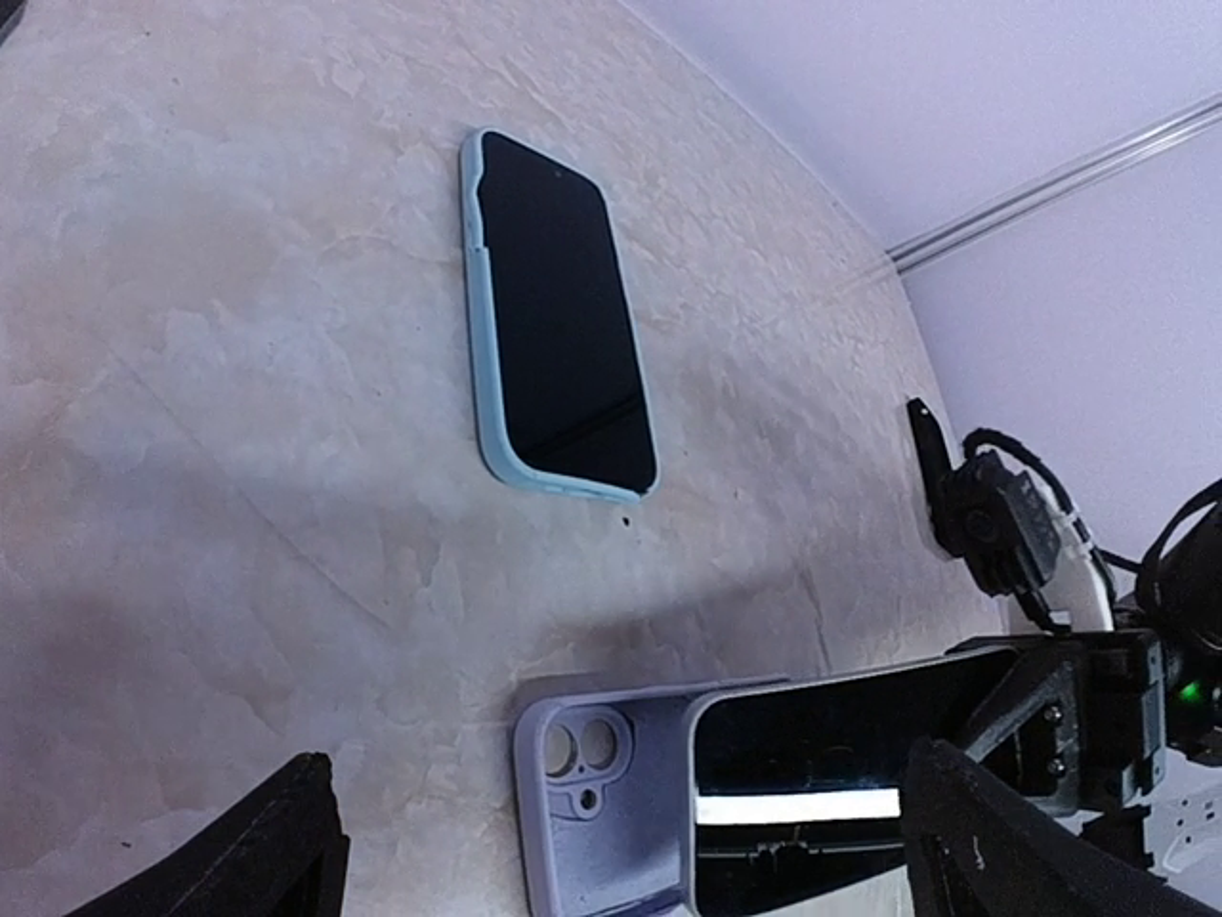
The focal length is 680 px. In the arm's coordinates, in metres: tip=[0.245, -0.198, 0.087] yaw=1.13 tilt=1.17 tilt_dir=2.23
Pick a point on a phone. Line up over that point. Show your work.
Phone: pixel (562, 405)
Where the gripper would land: (376, 786)
Error right in the picture ≈ 0.046 m
Error up in the picture ≈ 0.121 m
Picture right, in the arm's axes = (cos(yaw), sin(yaw)) = (cos(1.13), sin(1.13)) = (0.427, 0.904)
Picture up, in the arm's axes = (-sin(yaw), cos(yaw)) = (-0.904, 0.427)
Move = error right × picture right + error up × picture up = 0.046 × (0.427, 0.904) + 0.121 × (-0.904, 0.427) = (-0.090, 0.093) m
Target = tip + move = (0.245, -0.198) + (-0.090, 0.093) = (0.155, -0.105) m
Length of the move = √((-0.090)² + 0.093²) = 0.129 m
Already lined up (within 0.02 m)? 0.129 ≥ 0.02, so no
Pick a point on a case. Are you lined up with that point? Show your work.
Case: pixel (503, 459)
Where the gripper would land: (376, 786)
Error right in the picture ≈ 0.026 m
Error up in the picture ≈ 0.095 m
Picture right, in the arm's axes = (cos(yaw), sin(yaw)) = (cos(1.13), sin(1.13)) = (0.427, 0.904)
Picture up, in the arm's axes = (-sin(yaw), cos(yaw)) = (-0.904, 0.427)
Move = error right × picture right + error up × picture up = 0.026 × (0.427, 0.904) + 0.095 × (-0.904, 0.427) = (-0.075, 0.064) m
Target = tip + move = (0.245, -0.198) + (-0.075, 0.064) = (0.170, -0.134) m
Length of the move = √((-0.075)² + 0.064²) = 0.099 m
Lined up (within 0.02 m)? 0.099 ≥ 0.02, so no
